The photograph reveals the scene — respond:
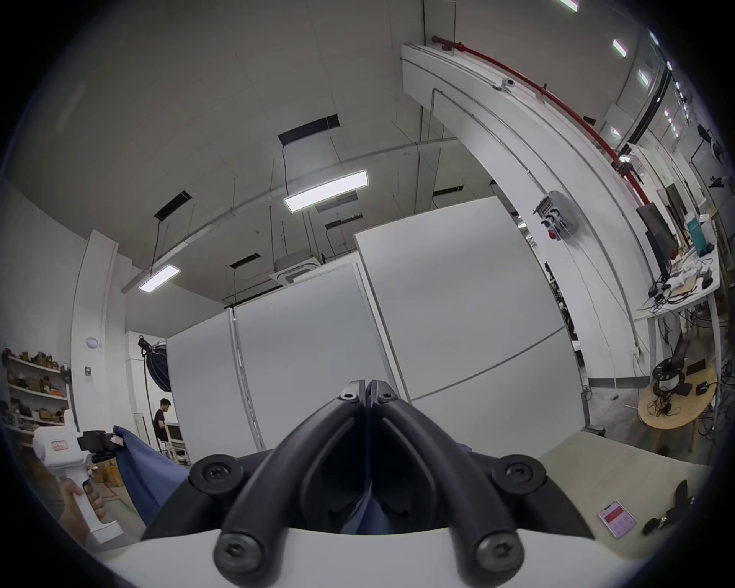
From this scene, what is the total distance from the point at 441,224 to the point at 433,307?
59.4cm

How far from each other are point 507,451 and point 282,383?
1494 mm

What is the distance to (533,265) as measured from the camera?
123.8 cm

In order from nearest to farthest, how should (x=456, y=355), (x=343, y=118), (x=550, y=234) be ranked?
1. (x=456, y=355)
2. (x=550, y=234)
3. (x=343, y=118)

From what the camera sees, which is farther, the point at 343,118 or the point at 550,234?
the point at 343,118

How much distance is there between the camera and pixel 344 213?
21.200ft

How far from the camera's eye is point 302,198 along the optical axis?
2806 millimetres

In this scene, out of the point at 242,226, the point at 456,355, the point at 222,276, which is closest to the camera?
the point at 456,355

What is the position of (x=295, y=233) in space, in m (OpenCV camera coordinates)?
(-2.272, -1.937, 6.475)

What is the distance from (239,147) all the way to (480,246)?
4606 mm

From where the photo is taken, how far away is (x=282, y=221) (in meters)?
5.787

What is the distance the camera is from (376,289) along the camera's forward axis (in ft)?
4.378

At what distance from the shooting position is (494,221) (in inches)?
53.93

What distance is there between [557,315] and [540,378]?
1.470 ft

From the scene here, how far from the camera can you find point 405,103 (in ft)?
11.090

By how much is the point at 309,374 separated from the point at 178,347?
1.342m

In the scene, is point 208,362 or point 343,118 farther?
point 343,118

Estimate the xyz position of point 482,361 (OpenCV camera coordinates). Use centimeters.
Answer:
(67.5, 39.1, 112.2)

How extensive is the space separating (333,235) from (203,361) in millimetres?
6455

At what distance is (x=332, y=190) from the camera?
112.03 inches

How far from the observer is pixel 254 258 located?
690.3 centimetres

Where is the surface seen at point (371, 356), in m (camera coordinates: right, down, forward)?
(0.027, 0.358, 1.236)
